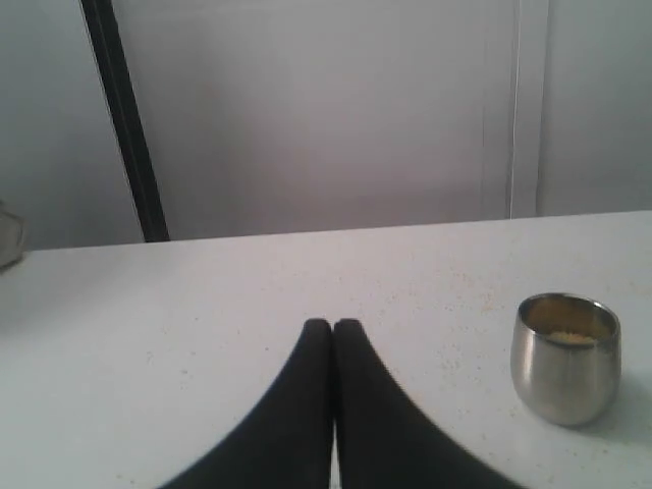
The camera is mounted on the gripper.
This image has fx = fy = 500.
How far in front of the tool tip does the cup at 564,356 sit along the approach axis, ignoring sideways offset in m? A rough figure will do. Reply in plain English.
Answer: About 0.19 m along the axis.
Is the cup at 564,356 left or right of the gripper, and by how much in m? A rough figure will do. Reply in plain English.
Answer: From here, 0.16 m to the right.
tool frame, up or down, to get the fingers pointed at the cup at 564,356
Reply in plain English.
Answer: Move the gripper down.
